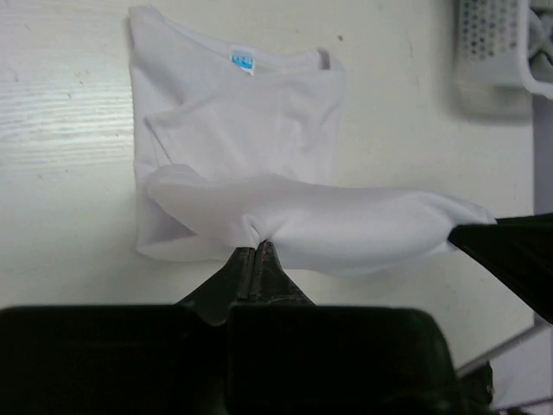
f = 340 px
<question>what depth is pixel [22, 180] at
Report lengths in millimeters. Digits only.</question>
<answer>261</answer>
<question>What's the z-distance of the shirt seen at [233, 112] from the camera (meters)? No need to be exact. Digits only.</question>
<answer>0.33</answer>
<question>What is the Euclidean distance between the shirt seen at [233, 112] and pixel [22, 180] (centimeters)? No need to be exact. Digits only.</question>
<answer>19</answer>
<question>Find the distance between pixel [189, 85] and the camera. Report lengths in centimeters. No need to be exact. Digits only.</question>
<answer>31</answer>
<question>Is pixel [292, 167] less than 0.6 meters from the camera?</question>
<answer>yes</answer>
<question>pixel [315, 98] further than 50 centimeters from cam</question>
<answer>no</answer>
